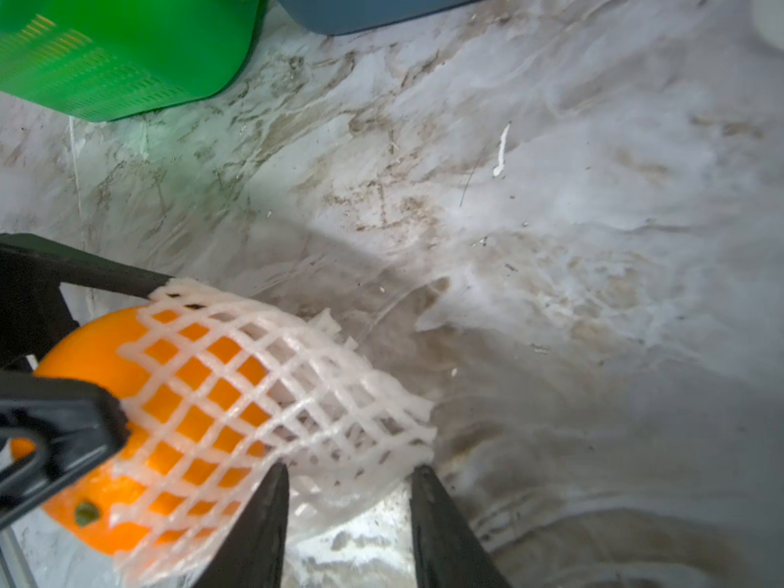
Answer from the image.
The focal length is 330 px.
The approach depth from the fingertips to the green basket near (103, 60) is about 138 mm.
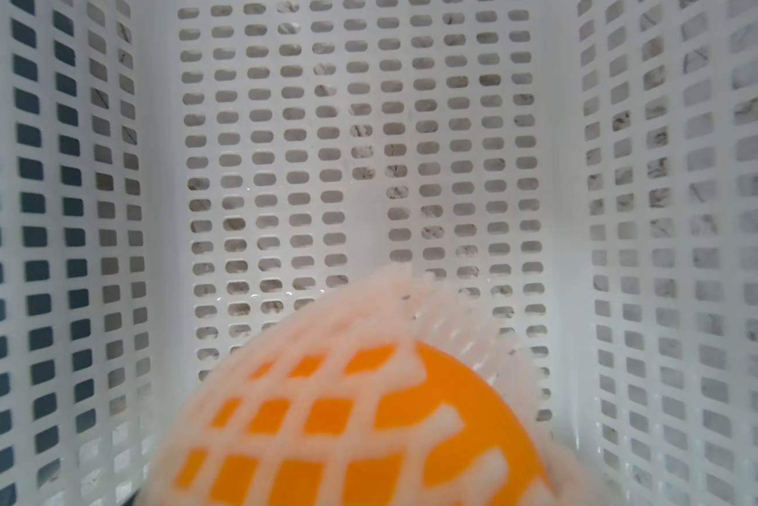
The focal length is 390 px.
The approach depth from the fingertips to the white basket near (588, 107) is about 118 mm.
